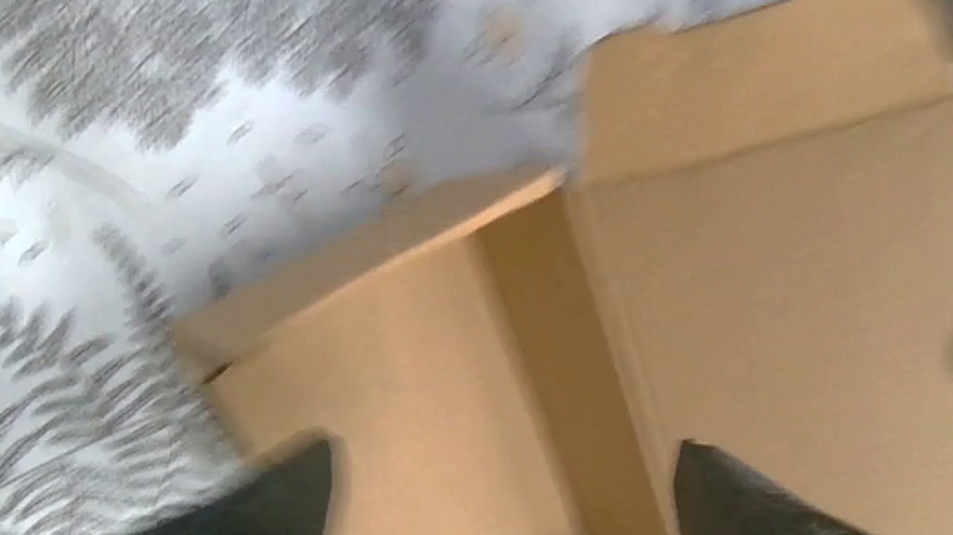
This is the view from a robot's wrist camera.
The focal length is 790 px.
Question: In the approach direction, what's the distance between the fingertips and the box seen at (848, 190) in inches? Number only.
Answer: 2.5

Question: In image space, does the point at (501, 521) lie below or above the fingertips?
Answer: below

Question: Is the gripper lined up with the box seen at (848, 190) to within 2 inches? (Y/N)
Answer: N

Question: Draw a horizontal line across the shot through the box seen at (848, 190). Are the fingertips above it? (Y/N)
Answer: N

